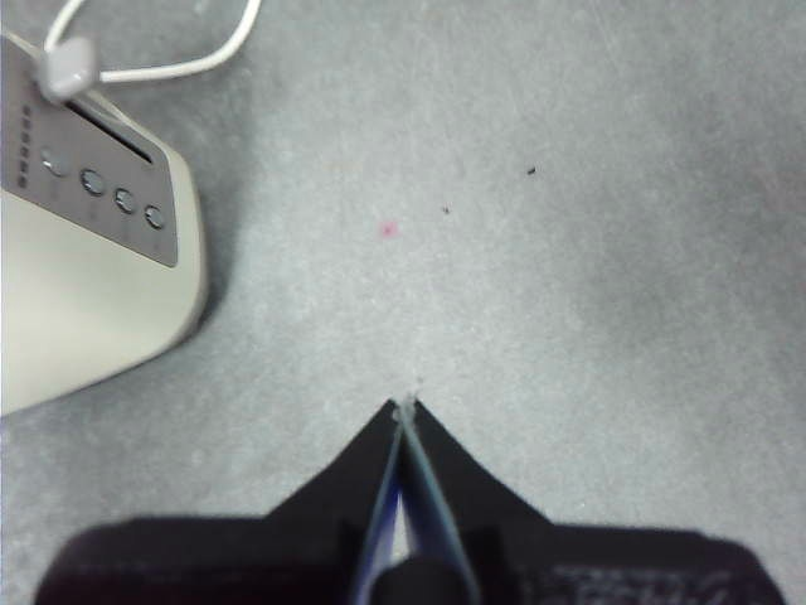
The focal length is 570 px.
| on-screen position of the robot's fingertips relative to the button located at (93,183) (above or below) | Below. |
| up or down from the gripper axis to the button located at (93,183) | Up. |
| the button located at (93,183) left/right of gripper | Left. |
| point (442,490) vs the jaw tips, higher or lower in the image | Lower. |
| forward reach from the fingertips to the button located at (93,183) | 163 millimetres. |
